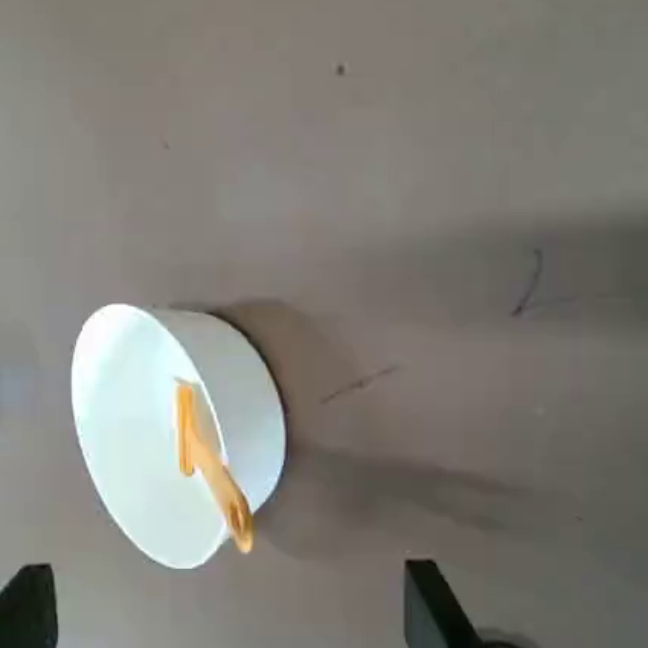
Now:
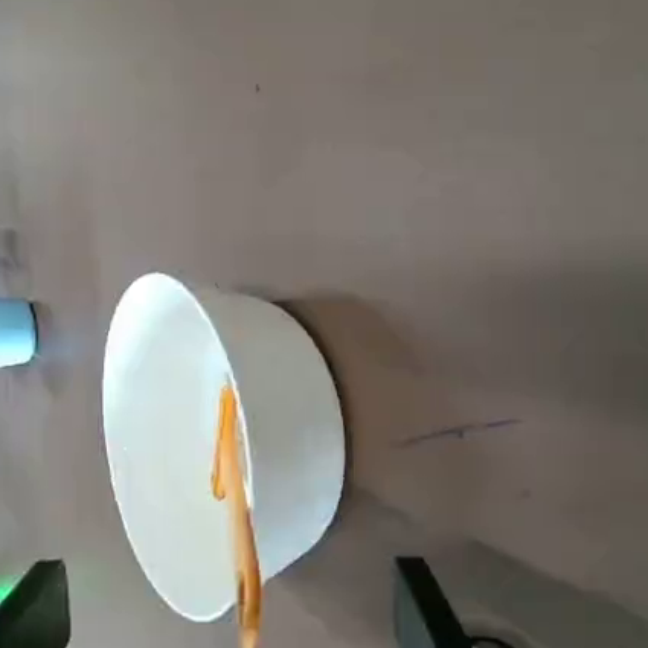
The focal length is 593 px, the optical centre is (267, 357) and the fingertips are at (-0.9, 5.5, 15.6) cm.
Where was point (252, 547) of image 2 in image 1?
[237, 486]
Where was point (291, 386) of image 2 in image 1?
[239, 373]
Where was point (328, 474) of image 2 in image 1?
[275, 436]
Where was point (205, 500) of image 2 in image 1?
[176, 479]
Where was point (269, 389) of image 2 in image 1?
[224, 378]
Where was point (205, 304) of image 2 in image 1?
[165, 322]
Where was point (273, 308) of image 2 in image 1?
[210, 317]
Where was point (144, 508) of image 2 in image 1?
[124, 495]
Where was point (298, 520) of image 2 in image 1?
[258, 476]
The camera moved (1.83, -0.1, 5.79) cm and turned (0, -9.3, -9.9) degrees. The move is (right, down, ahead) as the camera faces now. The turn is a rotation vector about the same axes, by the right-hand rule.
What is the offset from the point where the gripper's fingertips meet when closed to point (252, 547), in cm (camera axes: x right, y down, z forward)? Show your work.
In image 1: (237, 486)
Lens distortion: small
Corrected for the turn = (237, 486) rotated by (0, 9.3, 9.9) degrees = (311, 487)
Disparity in y = 487 - 547 = -60 px
Pixels from centre = 487 - 357 = 130 px
Depth = (focal length * move down - pixels from centre * move ahead) / disparity = (593 * (-0.1) - 130 * 5.79) / (-60) = (-59.3 - 752.7) / (-60) = -812 / (-60) = 13.5 cm
Right of the camera = (x - centre x) * depth / focal length = (252 - 267) * 13.5 / 593 = -0.3 cm
Down from the camera = (y - centre y) * depth / focal length = (547 - 357) * 13.5 / 593 = 4.3 cm
From the fingertips = (right, down, depth) - fingertips = (-0.3, 4.3, 13.5) - (-0.9, 5.5, 15.6) = (0.6, -1.2, -2.1) cm
Would the fingertips close on that exact spot? maybe
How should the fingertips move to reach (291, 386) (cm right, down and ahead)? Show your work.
In image 1: (239, 373)
Lens distortion: small
Corrected for the turn = (239, 373) rotated by (0, 9.3, 9.9) degrees = (333, 376)
Disparity in x = 333 - 291 = 42 px
Pixels from centre = 333 - 267 = 66 px
Depth = (focal length * move right - pixels from centre * move ahead) / disparity = (593 * 1.83 - 66 * 5.79) / 42 = (1085.19 - 382.14) / 42 = 703.05 / 42 = 16.7 cm
Right of the camera = (x - centre x) * depth / focal length = (291 - 267) * 16.7 / 593 = 0.7 cm
Down from the camera = (y - centre y) * depth / focal length = (386 - 357) * 16.7 / 593 = 0.8 cm
From the fingertips = (right, down, depth) - fingertips = (0.7, 0.8, 16.7) - (-0.9, 5.5, 15.6) = (1.6, -4.7, 1.1) cm
Would the fingertips close on that exact spot? no
